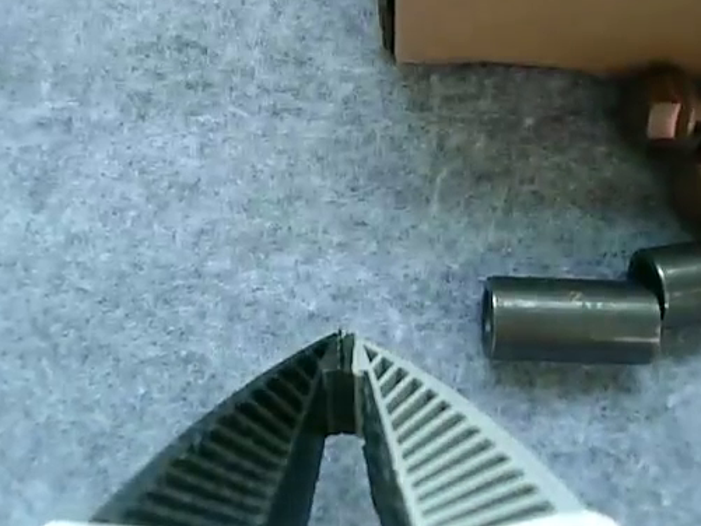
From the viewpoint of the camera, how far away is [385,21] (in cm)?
14.2

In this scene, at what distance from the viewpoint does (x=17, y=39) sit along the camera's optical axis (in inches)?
6.38

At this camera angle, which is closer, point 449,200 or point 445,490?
point 445,490

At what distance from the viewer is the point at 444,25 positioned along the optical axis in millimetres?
131

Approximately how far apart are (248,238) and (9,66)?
0.076 m

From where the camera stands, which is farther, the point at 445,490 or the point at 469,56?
the point at 469,56

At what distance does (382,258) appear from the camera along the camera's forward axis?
14.3cm

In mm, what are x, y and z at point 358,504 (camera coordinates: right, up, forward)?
(2, -50, 132)

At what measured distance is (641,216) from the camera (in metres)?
0.141

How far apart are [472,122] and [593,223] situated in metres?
0.037

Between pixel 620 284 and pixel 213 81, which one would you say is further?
pixel 213 81

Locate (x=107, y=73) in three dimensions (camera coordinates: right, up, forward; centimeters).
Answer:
(-6.0, 4.7, 15.8)

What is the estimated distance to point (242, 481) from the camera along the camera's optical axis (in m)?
0.089

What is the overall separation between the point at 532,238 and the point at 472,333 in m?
0.026

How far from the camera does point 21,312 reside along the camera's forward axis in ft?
0.477

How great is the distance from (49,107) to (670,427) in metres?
0.160

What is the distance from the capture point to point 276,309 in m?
0.142

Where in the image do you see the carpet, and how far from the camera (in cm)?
(144,133), 15.4 cm
